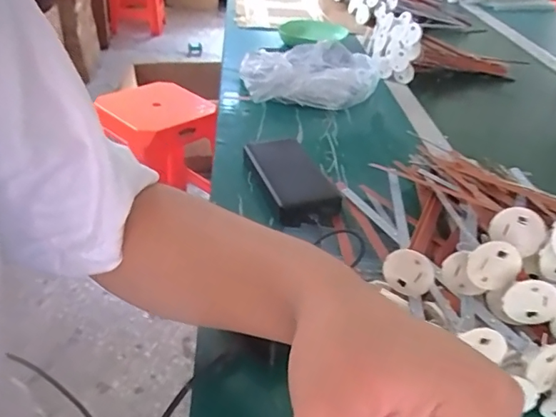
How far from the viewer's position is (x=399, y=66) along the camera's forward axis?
0.92m

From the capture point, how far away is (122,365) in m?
1.28

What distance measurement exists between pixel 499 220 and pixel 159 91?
1.40 metres

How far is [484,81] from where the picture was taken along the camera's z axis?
106.7 centimetres

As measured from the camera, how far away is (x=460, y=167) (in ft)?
1.87

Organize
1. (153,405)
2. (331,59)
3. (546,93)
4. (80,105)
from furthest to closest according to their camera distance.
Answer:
(153,405) → (546,93) → (331,59) → (80,105)

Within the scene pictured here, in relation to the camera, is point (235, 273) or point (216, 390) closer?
point (235, 273)

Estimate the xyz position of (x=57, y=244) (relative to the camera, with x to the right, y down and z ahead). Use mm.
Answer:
(-149, 24, 344)

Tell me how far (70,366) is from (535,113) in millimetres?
1236

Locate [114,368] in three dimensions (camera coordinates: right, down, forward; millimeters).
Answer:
(-409, 401, 1271)

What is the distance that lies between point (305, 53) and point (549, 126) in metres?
0.55

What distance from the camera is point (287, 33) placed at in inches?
43.19

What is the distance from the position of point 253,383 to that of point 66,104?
0.23 meters

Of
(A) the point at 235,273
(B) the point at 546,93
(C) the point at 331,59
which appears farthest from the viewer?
(B) the point at 546,93

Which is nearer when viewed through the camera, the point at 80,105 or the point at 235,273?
the point at 235,273

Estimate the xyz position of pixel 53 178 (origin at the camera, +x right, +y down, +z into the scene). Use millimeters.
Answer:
(-130, -18, 296)

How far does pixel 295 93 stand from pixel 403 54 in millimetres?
246

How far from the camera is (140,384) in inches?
48.48

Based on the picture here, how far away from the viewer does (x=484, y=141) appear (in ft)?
3.58

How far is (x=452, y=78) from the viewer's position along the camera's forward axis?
109.0cm

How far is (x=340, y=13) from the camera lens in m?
1.38

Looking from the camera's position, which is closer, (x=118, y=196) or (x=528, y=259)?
(x=118, y=196)

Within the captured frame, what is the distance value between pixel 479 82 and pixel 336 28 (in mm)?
335
